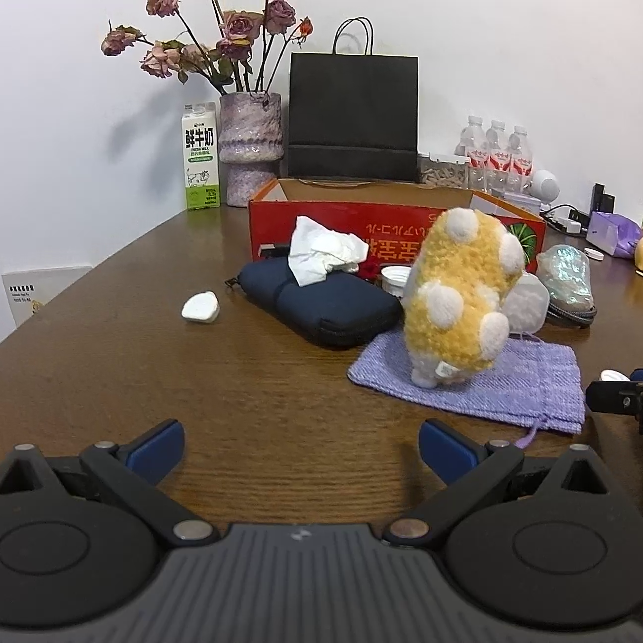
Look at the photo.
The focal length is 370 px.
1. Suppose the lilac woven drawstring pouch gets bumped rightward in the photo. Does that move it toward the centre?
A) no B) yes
A
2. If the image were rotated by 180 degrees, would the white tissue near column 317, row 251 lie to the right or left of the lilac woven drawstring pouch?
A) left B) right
B
